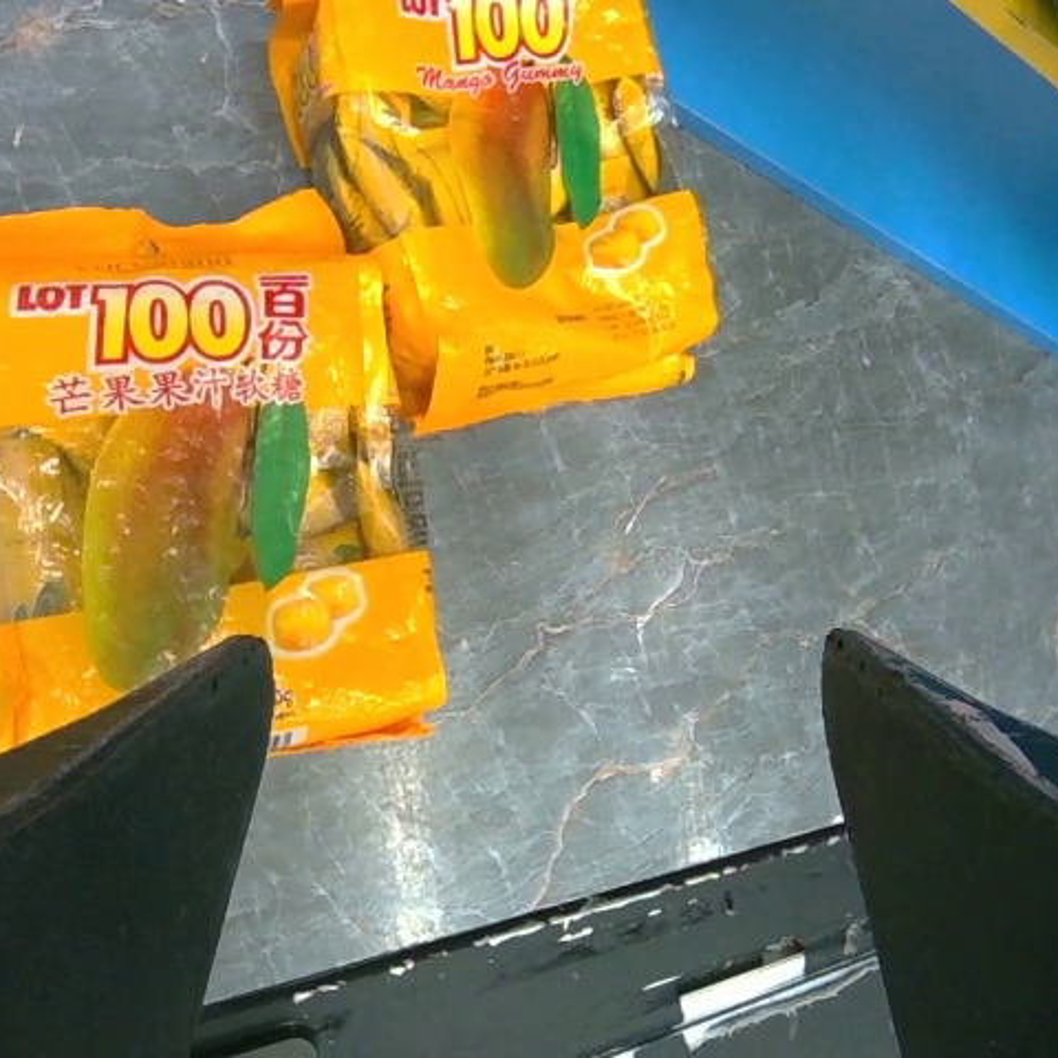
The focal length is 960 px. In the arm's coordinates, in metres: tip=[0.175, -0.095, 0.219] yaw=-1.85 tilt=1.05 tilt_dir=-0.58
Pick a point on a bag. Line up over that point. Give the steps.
Bag: at (166, 457)
Where the gripper would land: (317, 639)
Error right in the image ≈ -0.044 m
Error up in the image ≈ 0.051 m
Image right, in the arm's axes = (cos(yaw), sin(yaw)) = (cos(-1.85), sin(-1.85)) = (-0.276, -0.961)
Image up, in the arm's axes = (-sin(yaw), cos(yaw)) = (0.961, -0.276)
Move = error right * image right + error up * image up = -0.044 * (-0.276, -0.961) + 0.051 * (0.961, -0.276) = (0.061, 0.028) m
Target = tip + move = (0.175, -0.095) + (0.061, 0.028) = (0.236, -0.067) m
Length of the move = sqrt(0.061^2 + 0.028^2) = 0.067 m
Lined up before moving (within 0.02 m)? 0.067 >= 0.02, so no
